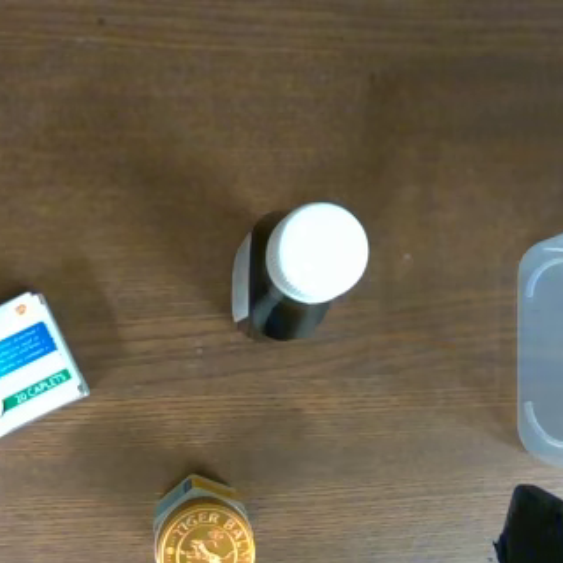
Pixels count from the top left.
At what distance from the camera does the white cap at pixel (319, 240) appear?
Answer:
Estimated at 17.8 cm.
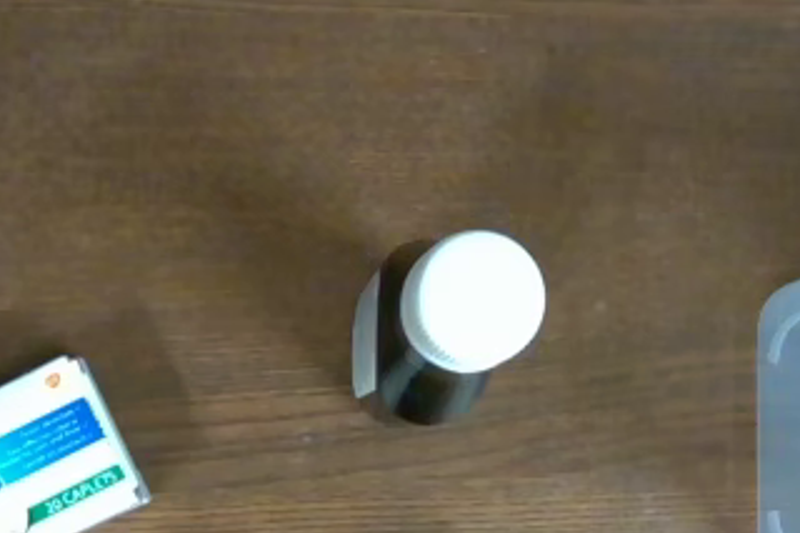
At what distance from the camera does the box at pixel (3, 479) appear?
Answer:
Estimated at 24.3 cm.
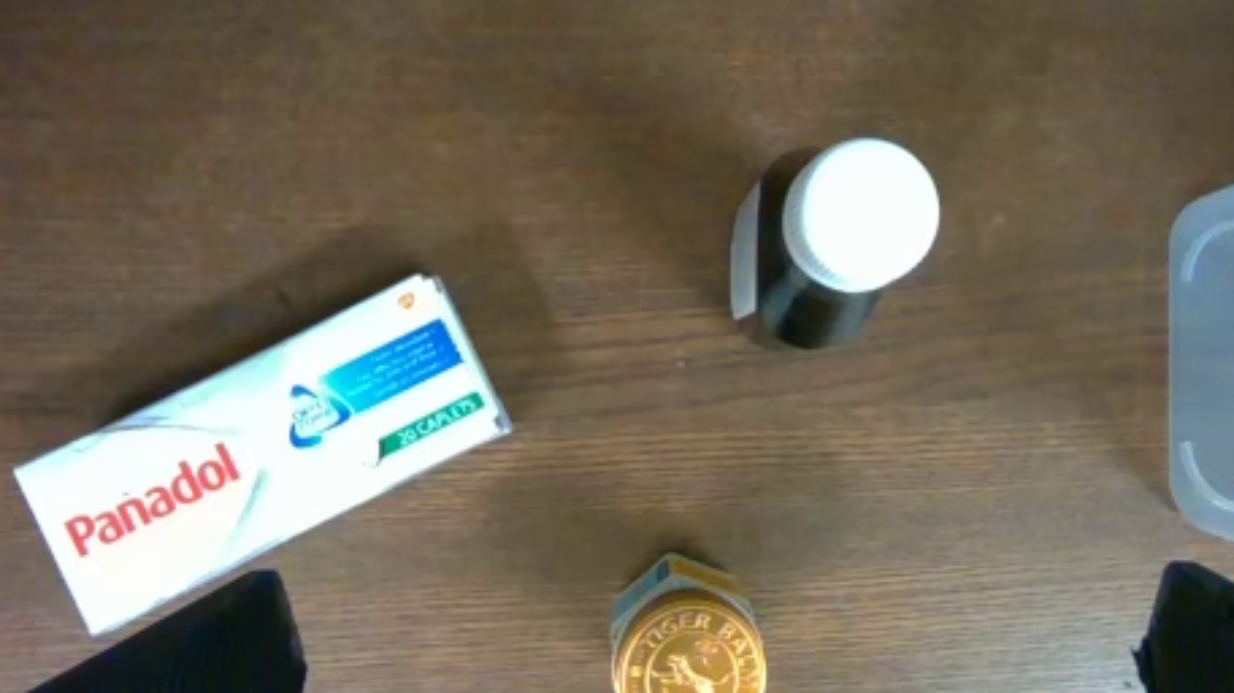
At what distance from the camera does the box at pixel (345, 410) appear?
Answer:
Estimated at 24.2 cm.
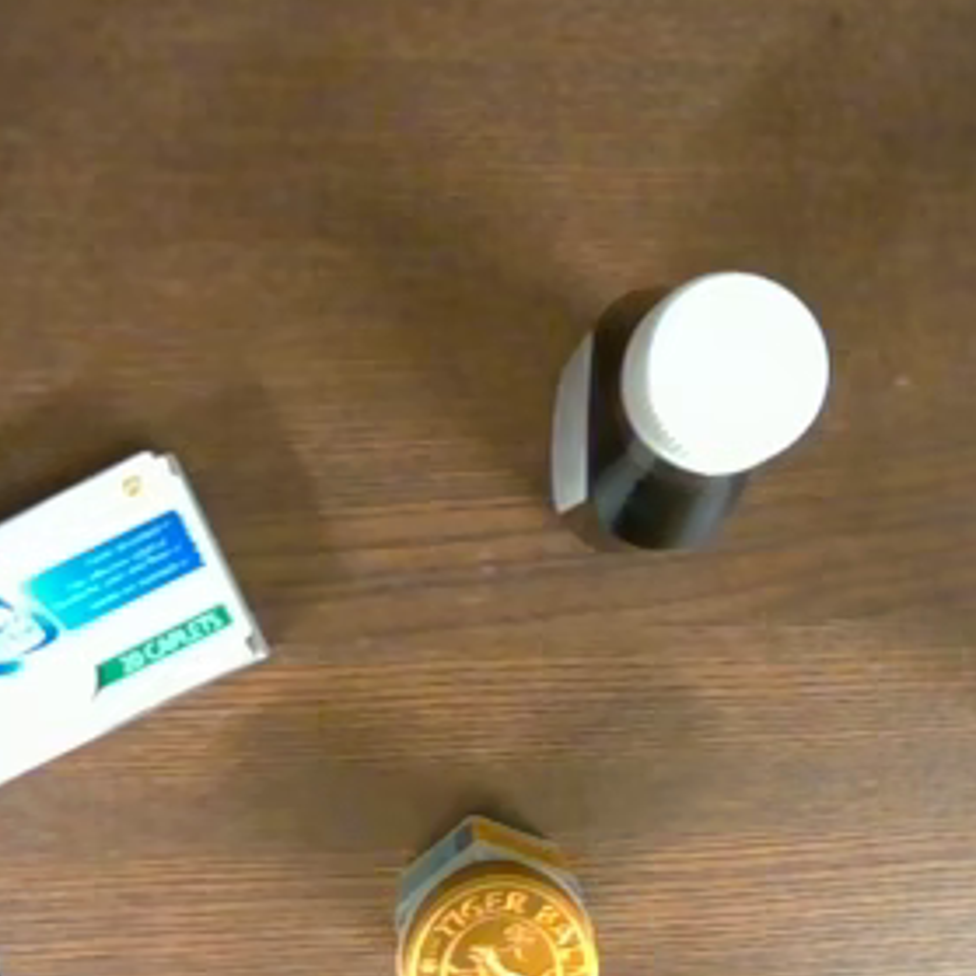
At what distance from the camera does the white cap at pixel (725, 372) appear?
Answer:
Estimated at 17.7 cm.
